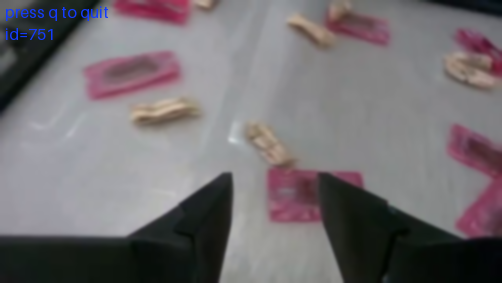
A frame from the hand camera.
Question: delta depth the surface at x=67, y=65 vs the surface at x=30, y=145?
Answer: The surface at x=67, y=65 is farther by 5.5 centimeters.

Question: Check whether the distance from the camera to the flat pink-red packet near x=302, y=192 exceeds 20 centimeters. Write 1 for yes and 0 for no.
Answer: 1

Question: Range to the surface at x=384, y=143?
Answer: Roughly 31.7 centimeters.

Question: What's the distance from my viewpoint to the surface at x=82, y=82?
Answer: Maybe 30.9 centimeters.

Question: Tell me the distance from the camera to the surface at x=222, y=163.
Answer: Estimated at 27.9 centimeters.

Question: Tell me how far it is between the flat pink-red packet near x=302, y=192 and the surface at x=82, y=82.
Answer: Just about 29.3 centimeters.

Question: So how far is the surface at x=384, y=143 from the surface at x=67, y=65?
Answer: I'd say 41.1 centimeters.

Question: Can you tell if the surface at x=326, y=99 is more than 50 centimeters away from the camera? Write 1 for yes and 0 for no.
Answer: 0

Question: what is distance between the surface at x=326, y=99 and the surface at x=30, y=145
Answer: Just about 34.6 centimeters.

